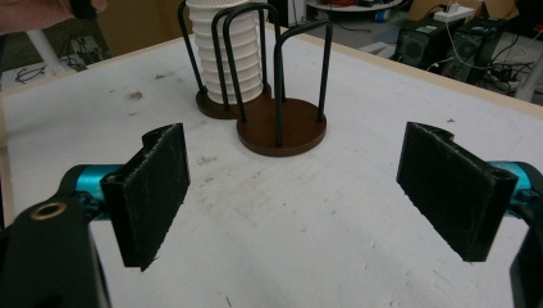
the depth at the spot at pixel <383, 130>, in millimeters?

326

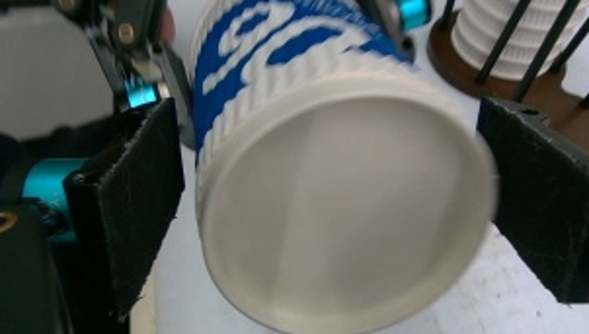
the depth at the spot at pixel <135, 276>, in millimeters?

87

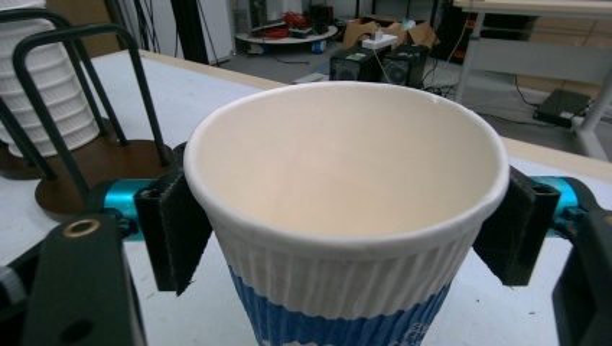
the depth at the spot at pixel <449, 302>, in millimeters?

177

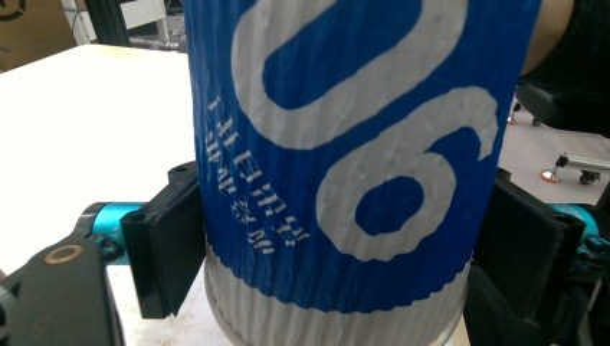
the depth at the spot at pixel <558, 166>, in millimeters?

1427

